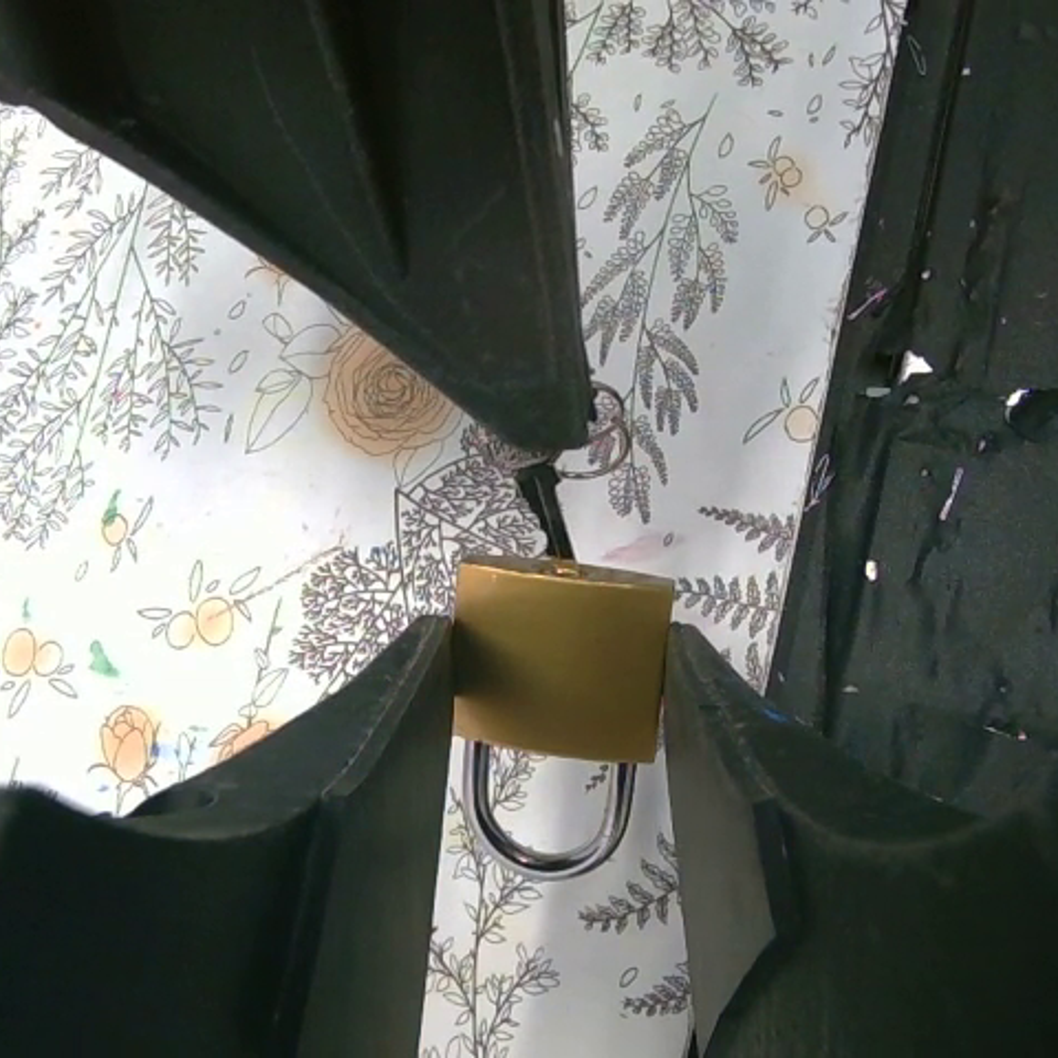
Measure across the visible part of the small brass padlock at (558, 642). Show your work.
Real span: about 3.3 cm
Endpoints: (548, 751), (567, 560)
Span in pixels = sqrt((567 - 548)^2 + (751 - 560)^2) = 192 px
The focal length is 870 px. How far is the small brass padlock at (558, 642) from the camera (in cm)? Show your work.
Distance = focal length * real span / span in pixels = 870 * 3.3 / 192 = 15.0 cm
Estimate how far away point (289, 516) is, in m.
0.225
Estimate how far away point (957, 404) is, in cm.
19.7
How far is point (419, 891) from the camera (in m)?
0.107
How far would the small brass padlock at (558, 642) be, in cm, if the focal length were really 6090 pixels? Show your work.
Distance = focal length * real span / span in pixels = 6090 * 3.3 / 192 = 104.7 cm
